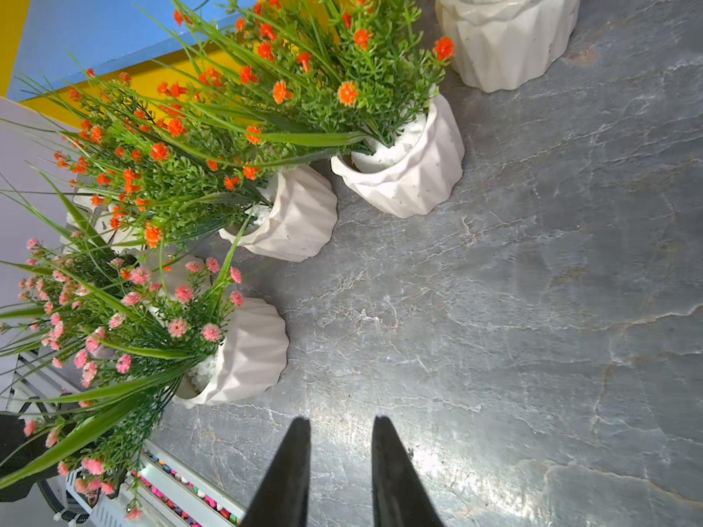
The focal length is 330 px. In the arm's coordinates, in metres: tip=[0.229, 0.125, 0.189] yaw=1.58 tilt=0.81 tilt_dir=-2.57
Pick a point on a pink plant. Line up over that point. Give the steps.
Pink plant: at (179, 325)
Spot straight below the gripper: (454, 369)
Gap right in the picture ≈ -0.132 m
Gap up in the picture ≈ 0.028 m
Picture right, in the arm's axes = (cos(yaw), sin(yaw)) = (cos(1.58), sin(1.58)) = (-0.009, 1.000)
Picture up, in the arm's axes = (-sin(yaw), cos(yaw)) = (-1.000, -0.009)
Move = gap right × picture right + gap up × picture up = -0.132 × (-0.009, 1.000) + 0.028 × (-1.000, -0.009) = (-0.027, -0.132) m
New position = tip + move = (0.229, 0.125) + (-0.027, -0.132) = (0.202, -0.007) m
Length of the move = √((-0.027)² + (-0.132)²) = 0.135 m
Lined up already (within 0.02 m)? 0.135 ≥ 0.02, so no
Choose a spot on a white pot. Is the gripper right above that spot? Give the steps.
White pot: at (509, 36)
Spot straight below the gripper: (454, 369)
Gap right in the picture ≈ 0.056 m
Gap up in the picture ≈ 0.198 m
Picture right, in the arm's axes = (cos(yaw), sin(yaw)) = (cos(1.58), sin(1.58)) = (-0.009, 1.000)
Picture up, in the arm's axes = (-sin(yaw), cos(yaw)) = (-1.000, -0.009)
Move = gap right × picture right + gap up × picture up = 0.056 × (-0.009, 1.000) + 0.198 × (-1.000, -0.009) = (-0.199, 0.054) m
New position = tip + move = (0.229, 0.125) + (-0.199, 0.054) = (0.030, 0.179) m
Length of the move = √((-0.199)² + 0.054²) = 0.206 m
Lined up (within 0.02 m)? 0.206 ≥ 0.02, so no
